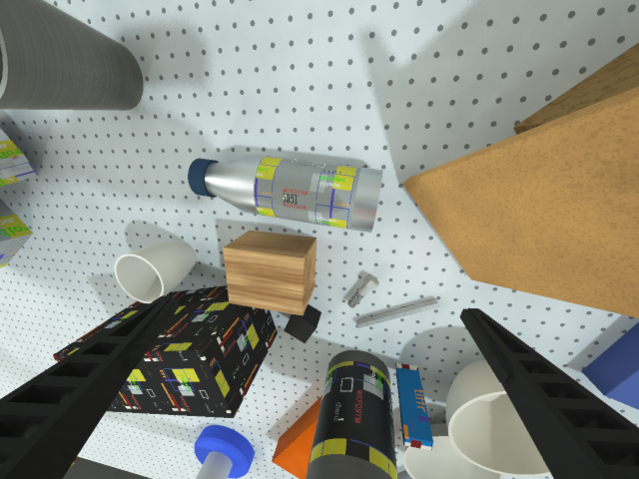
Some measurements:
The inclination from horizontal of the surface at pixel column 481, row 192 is 60°.
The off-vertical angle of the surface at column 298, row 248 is 0°.
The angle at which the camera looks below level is 66°.
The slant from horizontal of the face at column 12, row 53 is 84°.
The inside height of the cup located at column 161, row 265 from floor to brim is 48 mm.
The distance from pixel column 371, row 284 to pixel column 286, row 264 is 81 mm.
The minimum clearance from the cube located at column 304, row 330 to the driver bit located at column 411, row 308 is 36 mm.
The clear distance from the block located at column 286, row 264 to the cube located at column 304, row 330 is 18 mm.
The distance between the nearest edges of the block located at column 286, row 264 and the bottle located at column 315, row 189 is 22 mm.
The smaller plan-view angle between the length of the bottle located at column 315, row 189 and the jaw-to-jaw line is 4°.
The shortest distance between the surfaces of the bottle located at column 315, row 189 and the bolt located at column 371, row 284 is 50 mm.
